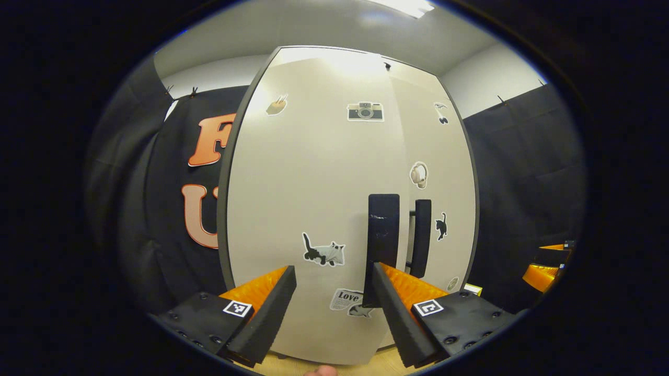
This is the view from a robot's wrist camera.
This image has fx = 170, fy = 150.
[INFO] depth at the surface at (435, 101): 32.0 cm
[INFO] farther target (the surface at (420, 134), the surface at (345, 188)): the surface at (420, 134)
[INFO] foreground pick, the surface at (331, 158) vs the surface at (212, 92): the surface at (331, 158)
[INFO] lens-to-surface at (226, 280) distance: 19.2 cm
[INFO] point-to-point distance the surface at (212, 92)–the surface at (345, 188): 111.4 cm
